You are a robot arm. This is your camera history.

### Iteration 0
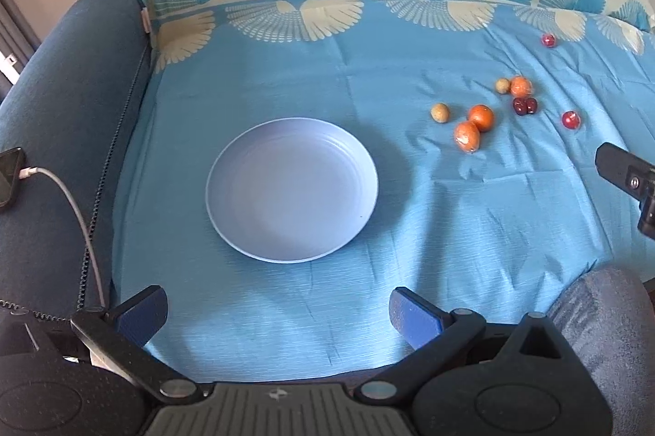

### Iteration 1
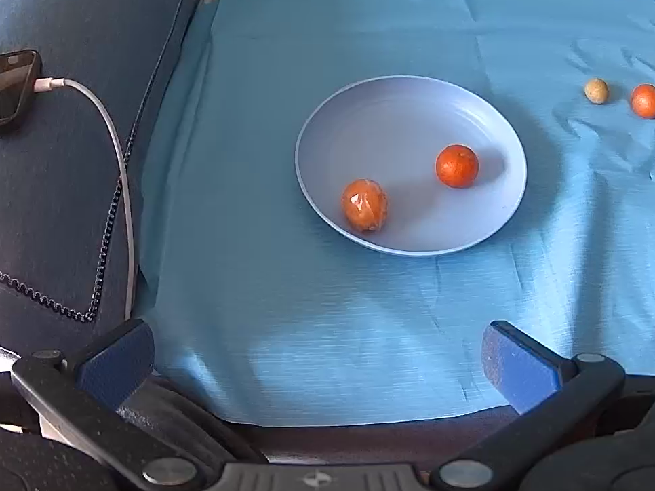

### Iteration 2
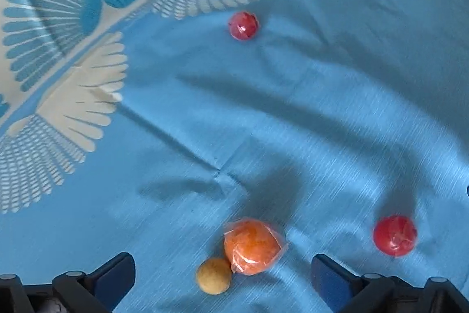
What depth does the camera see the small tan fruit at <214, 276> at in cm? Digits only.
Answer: 19.1
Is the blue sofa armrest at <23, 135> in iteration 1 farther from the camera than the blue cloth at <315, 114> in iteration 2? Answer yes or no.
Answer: Yes
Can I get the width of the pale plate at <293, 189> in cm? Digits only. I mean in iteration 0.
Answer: 19.7
